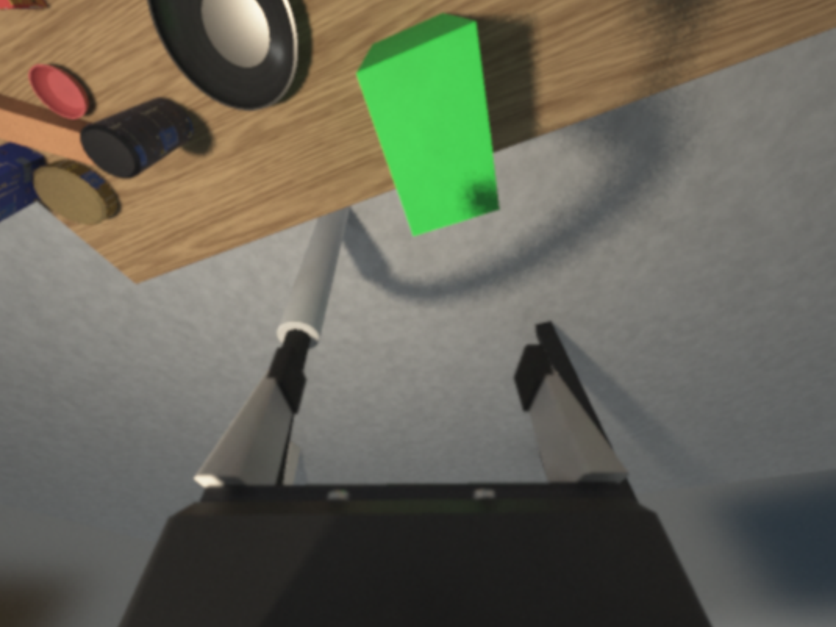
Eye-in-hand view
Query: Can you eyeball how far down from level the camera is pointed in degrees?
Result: 47
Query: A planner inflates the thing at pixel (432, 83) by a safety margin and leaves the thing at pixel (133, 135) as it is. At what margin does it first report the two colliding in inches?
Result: 10.0
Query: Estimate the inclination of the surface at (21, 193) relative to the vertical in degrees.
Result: 0
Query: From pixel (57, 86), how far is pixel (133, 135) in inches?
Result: 7.3
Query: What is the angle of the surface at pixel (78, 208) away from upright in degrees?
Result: 90
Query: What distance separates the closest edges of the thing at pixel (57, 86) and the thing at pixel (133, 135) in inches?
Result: 2.4
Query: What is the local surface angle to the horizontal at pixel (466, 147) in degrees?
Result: 0
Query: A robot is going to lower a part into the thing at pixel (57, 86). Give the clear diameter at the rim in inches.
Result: 2.0
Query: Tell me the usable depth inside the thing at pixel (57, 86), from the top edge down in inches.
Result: 0.6
